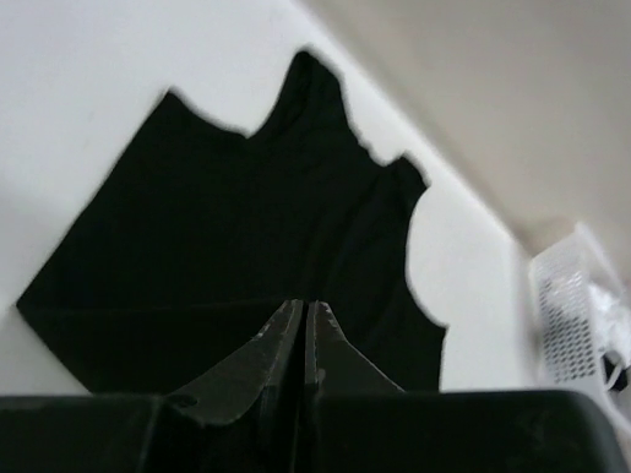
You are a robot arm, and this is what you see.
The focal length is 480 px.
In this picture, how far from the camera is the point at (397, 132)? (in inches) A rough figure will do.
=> 27
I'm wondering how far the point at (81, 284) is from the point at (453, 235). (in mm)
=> 539
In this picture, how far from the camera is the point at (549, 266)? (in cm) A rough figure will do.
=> 87
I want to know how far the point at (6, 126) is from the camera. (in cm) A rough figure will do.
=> 31
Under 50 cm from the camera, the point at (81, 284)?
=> yes
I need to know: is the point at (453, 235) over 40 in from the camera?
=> no
